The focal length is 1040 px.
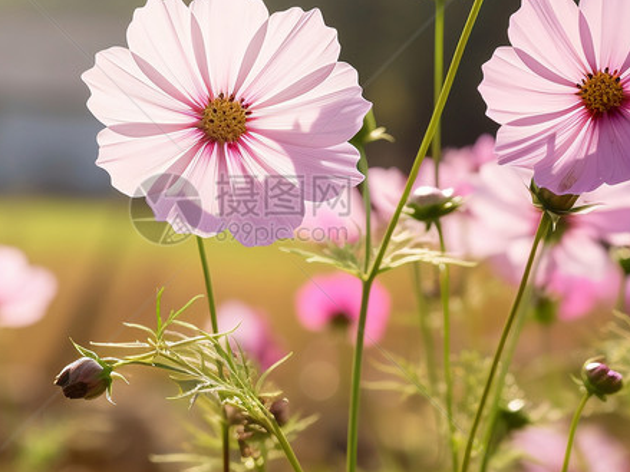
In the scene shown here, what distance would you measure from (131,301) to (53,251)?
1.79 meters

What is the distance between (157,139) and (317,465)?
184 cm

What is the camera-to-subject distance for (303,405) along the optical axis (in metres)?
2.60

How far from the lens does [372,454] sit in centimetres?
233

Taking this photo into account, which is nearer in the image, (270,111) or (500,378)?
(270,111)

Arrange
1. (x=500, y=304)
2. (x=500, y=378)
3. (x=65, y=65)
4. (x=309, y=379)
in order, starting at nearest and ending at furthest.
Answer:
(x=500, y=378), (x=309, y=379), (x=500, y=304), (x=65, y=65)

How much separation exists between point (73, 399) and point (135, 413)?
2.21 metres

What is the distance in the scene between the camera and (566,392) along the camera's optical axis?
0.86 metres

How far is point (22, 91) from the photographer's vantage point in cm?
1052

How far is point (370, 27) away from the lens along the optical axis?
6.86 metres

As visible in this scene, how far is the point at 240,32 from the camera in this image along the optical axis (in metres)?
0.42

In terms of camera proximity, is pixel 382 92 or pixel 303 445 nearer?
pixel 303 445

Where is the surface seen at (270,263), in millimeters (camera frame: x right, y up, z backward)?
(-216, -131, -4990)

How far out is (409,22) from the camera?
6469 mm

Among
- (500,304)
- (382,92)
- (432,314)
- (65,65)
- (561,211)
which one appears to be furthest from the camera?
(65,65)

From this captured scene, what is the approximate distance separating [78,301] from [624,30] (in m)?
4.13

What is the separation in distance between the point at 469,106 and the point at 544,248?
17.8 feet

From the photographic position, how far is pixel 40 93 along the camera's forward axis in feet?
34.6

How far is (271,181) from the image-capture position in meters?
0.41

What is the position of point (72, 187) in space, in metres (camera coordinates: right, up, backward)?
(-2.37, 0.48, -9.99)

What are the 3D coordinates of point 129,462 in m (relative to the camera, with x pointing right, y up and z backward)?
(-0.44, -0.53, -2.43)

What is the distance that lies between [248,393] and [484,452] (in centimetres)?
15
